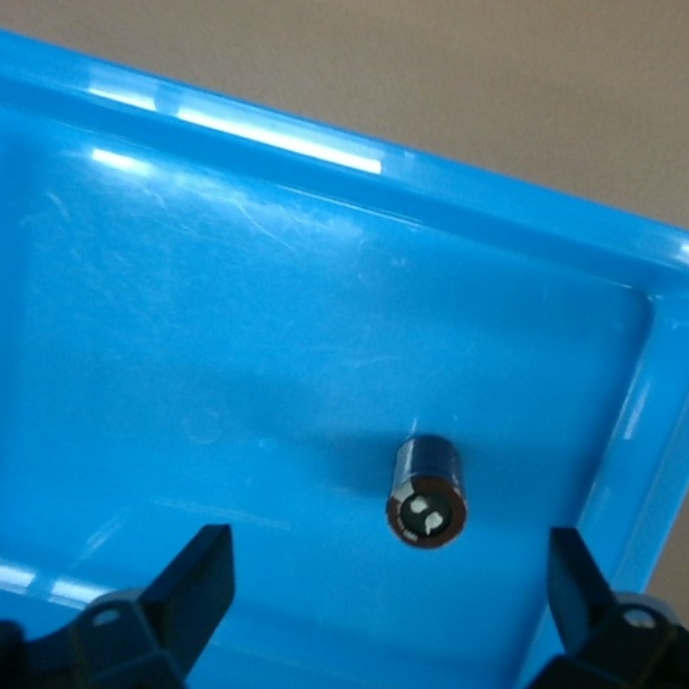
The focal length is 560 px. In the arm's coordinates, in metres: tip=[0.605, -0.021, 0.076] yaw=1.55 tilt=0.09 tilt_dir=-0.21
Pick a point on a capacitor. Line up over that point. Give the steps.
Capacitor: at (425, 508)
Spot straight below the gripper: (398, 501)
Offset right in the picture ~ 0.010 m
Offset up in the picture ~ -0.004 m
Picture right, in the arm's axes = (cos(yaw), sin(yaw)) = (cos(1.55), sin(1.55)) = (0.021, 1.000)
Picture up, in the arm's axes = (-sin(yaw), cos(yaw)) = (-1.000, 0.021)
Move = offset right * picture right + offset up * picture up = 0.010 * (0.021, 1.000) + (-0.004) * (-1.000, 0.021) = (0.004, 0.010) m
New position = tip + move = (0.605, -0.021) + (0.004, 0.010) = (0.609, -0.011) m
Distance to move = sqrt(0.004**2 + 0.010**2) = 0.011 m
Already lined up (within 0.02 m)? 0.011 < 0.02, so yes
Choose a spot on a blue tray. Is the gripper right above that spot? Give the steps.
Blue tray: at (224, 297)
Spot straight below the gripper: (398, 501)
Offset right in the picture ~ -0.073 m
Offset up in the picture ~ 0.072 m
Picture right, in the arm's axes = (cos(yaw), sin(yaw)) = (cos(1.55), sin(1.55)) = (0.021, 1.000)
Picture up, in the arm's axes = (-sin(yaw), cos(yaw)) = (-1.000, 0.021)
Move = offset right * picture right + offset up * picture up = -0.073 * (0.021, 1.000) + 0.072 * (-1.000, 0.021) = (-0.074, -0.071) m
New position = tip + move = (0.605, -0.021) + (-0.074, -0.071) = (0.531, -0.092) m
Distance to move = sqrt((-0.074)**2 + (-0.071)**2) = 0.103 m
Lined up (within 0.02 m)? 0.103 >= 0.02, so no
